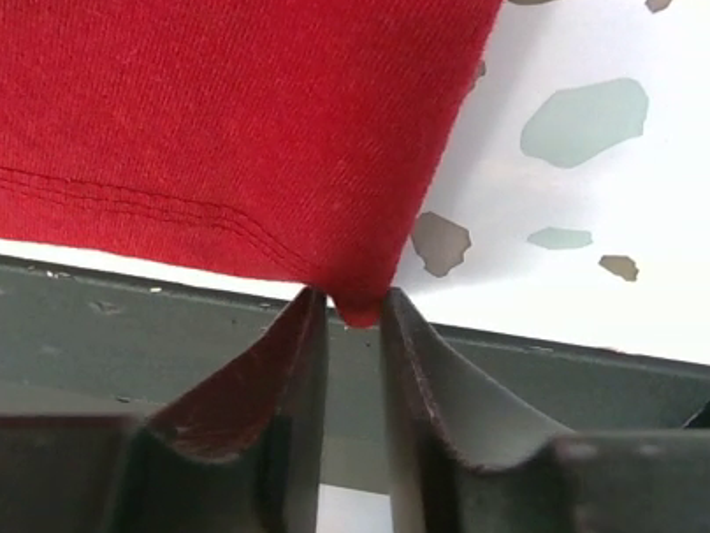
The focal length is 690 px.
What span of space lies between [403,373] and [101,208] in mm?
70

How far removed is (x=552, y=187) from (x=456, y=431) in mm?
59

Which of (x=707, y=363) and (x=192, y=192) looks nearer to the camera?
(x=192, y=192)

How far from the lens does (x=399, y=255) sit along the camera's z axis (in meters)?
0.133

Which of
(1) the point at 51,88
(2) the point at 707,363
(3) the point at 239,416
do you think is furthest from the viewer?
(2) the point at 707,363

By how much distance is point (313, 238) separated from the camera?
128 millimetres

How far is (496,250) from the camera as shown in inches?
5.40

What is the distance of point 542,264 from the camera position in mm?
138

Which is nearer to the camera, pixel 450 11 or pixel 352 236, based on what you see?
pixel 450 11

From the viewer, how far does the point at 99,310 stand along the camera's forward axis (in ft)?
0.586

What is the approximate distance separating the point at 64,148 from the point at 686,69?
0.331 ft

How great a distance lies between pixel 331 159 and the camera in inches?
4.37

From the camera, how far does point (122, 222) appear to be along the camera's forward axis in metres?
0.135

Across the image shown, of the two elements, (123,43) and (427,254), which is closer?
(123,43)

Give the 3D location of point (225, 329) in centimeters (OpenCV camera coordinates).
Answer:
(-3.3, 1.6, 17.6)

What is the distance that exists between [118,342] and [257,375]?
10.8cm

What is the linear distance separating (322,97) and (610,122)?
0.147ft

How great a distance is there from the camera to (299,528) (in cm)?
8.3

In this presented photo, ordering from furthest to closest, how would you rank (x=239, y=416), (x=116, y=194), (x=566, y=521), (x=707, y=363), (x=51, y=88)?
(x=707, y=363) > (x=116, y=194) > (x=51, y=88) > (x=239, y=416) > (x=566, y=521)

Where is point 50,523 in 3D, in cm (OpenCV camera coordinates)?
(-1.4, 1.2, 3.2)

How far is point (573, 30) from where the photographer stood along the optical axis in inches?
3.66

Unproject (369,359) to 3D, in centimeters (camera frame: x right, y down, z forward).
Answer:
(0.4, 2.3, 17.8)

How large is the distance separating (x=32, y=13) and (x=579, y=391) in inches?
5.78
